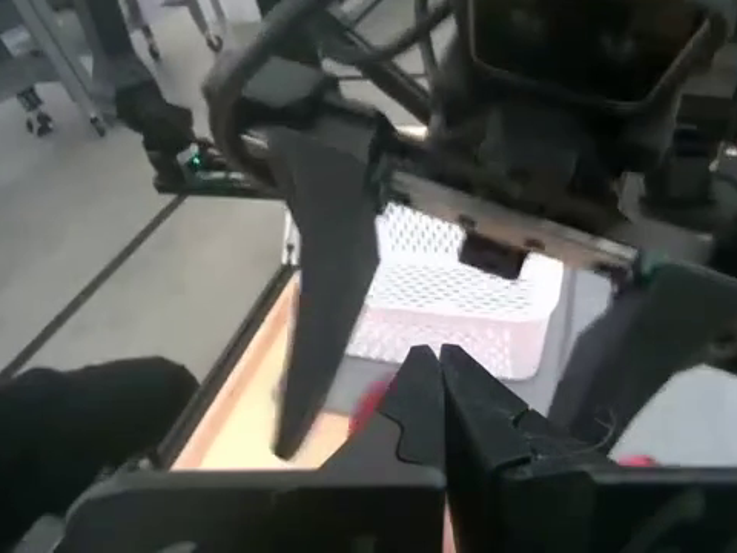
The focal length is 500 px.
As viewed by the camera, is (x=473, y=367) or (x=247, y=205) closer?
(x=473, y=367)

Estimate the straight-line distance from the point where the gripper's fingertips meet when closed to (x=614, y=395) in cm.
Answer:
4.7

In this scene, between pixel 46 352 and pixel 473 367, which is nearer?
pixel 473 367

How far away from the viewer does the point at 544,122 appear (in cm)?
12.3

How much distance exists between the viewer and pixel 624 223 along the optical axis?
0.129m

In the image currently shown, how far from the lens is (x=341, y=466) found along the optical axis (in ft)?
0.190

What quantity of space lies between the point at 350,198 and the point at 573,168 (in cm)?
5.5

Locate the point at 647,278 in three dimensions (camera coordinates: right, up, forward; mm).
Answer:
(68, -1, 119)

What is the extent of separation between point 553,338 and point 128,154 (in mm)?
2826

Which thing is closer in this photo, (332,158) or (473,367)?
(473,367)

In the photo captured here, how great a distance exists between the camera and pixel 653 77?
110 mm

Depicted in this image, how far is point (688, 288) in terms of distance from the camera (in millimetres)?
109

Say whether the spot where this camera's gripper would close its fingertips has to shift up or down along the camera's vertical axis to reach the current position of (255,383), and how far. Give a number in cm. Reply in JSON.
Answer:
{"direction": "down", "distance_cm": 7.2}

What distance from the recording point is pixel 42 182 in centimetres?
266.8

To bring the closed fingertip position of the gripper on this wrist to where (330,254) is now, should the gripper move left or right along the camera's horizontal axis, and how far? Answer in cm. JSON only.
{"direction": "left", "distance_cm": 2.4}

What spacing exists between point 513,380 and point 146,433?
2.114 feet

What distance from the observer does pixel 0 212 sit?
8.262ft

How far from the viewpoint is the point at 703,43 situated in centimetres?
9.9

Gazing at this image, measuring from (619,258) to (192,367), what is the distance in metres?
1.545

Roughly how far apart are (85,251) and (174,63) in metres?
1.659

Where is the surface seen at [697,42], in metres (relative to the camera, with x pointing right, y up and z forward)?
(0.068, 0.048, 0.099)

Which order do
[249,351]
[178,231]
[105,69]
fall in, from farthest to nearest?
[178,231]
[105,69]
[249,351]

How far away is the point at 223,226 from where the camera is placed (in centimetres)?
204.4

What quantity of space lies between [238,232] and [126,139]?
1366 millimetres

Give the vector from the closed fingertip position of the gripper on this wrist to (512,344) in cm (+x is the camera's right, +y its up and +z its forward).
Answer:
(8.3, -2.8, 22.7)

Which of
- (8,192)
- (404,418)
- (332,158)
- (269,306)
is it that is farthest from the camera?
(8,192)

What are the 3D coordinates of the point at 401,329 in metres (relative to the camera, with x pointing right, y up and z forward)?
(0.024, -0.039, 0.364)
